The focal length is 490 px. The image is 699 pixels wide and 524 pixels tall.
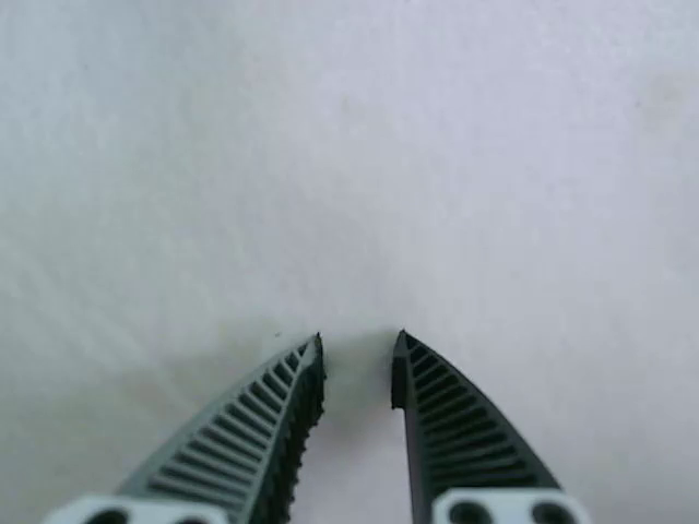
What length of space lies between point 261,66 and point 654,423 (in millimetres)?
150

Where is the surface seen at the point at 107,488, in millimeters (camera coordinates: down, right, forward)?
(59, -68, 137)

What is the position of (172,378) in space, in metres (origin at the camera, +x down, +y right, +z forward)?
(0.029, -0.050, 0.137)

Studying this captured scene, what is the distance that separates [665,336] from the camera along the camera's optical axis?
14.3 centimetres

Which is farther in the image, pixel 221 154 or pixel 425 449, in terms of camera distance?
pixel 221 154

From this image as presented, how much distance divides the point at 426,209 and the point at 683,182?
74 millimetres

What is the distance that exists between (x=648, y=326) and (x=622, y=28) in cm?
8.4

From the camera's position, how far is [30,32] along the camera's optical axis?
5.14 inches

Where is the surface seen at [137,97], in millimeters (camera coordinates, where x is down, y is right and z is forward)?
(-47, -57, 132)

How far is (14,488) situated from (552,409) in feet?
0.508

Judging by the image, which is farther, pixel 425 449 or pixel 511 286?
pixel 511 286

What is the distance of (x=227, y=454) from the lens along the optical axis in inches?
3.36

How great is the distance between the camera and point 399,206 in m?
0.137

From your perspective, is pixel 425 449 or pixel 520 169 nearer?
pixel 425 449

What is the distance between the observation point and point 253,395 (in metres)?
0.101

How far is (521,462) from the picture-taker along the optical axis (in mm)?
90

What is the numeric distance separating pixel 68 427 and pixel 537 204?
5.71 inches

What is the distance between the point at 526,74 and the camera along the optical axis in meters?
0.137

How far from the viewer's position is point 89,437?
5.41 inches

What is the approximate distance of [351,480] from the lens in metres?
0.142
